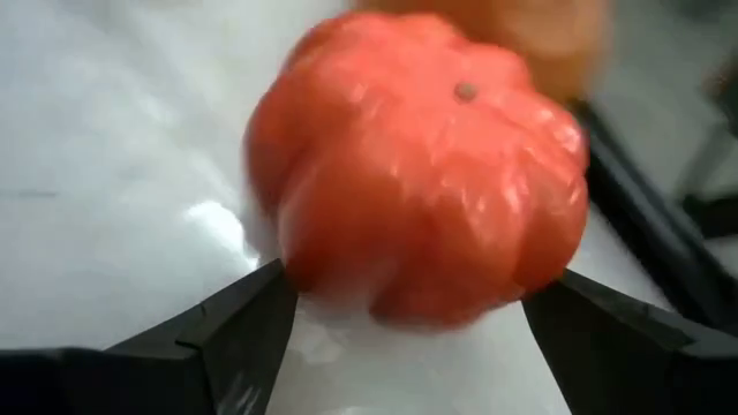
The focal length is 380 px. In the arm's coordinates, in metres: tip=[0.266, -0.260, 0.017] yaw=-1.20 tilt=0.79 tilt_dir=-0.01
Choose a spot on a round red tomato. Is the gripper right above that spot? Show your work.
Round red tomato: pixel (421, 213)
Spot straight below the gripper: (408, 273)
Gap right in the picture ≈ -0.017 m (measured parallel to the ground, though from here the point appears right of the landing spot)
Gap up in the picture ≈ 0.002 m
Picture right, in the arm's axes = (cos(yaw), sin(yaw)) = (cos(-1.20), sin(-1.20)) = (0.362, -0.932)
Picture up, in the arm's axes = (-sin(yaw), cos(yaw)) = (0.932, 0.362)
Move = gap right × picture right + gap up × picture up = -0.017 × (0.362, -0.932) + 0.002 × (0.932, 0.362) = (-0.004, 0.017) m
New position = tip + move = (0.266, -0.260) + (-0.004, 0.017) = (0.262, -0.243) m
Length of the move = √((-0.004)² + 0.017²) = 0.017 m
Lined up (within 0.02 m)? 0.017 < 0.02, so yes
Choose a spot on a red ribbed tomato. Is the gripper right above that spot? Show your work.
Red ribbed tomato: pixel (421, 185)
Spot straight below the gripper: (408, 273)
Gap right in the picture ≈ -0.019 m (measured parallel to the ground, though from here the point appears right of the landing spot)
Gap up in the picture ≈ 0.007 m
Picture right, in the arm's axes = (cos(yaw), sin(yaw)) = (cos(-1.20), sin(-1.20)) = (0.362, -0.932)
Picture up, in the arm's axes = (-sin(yaw), cos(yaw)) = (0.932, 0.362)
Move = gap right × picture right + gap up × picture up = -0.019 × (0.362, -0.932) + 0.007 × (0.932, 0.362) = (0.000, 0.020) m
New position = tip + move = (0.266, -0.260) + (0.000, 0.020) = (0.266, -0.240) m
Length of the move = √(0.000² + 0.020²) = 0.02000 m
Lined up (within 0.02 m)? 0.02000 ≥ 0.02, so no
